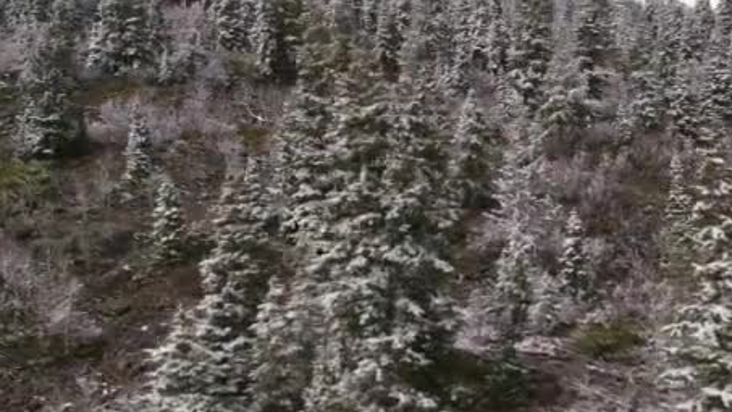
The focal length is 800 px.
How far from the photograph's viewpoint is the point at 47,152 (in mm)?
47760

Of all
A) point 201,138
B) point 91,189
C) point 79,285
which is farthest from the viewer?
point 201,138

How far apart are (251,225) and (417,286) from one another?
592 centimetres

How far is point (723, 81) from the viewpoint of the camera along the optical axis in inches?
2317

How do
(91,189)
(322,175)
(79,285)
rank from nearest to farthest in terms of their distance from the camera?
(322,175) < (79,285) < (91,189)

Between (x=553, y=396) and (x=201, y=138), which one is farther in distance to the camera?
(x=201, y=138)

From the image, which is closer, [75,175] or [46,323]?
[46,323]

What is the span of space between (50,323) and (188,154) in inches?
817

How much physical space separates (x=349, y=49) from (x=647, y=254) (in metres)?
21.3

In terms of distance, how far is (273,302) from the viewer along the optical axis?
2433 cm

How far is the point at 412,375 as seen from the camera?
890 inches

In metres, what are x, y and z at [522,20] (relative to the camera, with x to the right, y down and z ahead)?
(11.78, -13.95, 60.41)

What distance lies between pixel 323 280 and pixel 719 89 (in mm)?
45428

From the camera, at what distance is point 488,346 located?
100 ft

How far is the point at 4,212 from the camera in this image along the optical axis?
4012 centimetres

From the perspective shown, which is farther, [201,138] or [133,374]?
[201,138]

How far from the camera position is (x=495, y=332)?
31291 millimetres

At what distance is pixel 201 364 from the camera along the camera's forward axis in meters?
23.8

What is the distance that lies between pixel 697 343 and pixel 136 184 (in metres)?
32.4

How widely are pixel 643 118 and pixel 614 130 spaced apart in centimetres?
207

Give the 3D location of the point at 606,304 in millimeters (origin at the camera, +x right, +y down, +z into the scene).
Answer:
(10674, 4369, 35274)

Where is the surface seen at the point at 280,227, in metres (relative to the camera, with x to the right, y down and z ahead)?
(-3.76, 0.93, 35.44)

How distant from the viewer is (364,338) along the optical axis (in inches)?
864
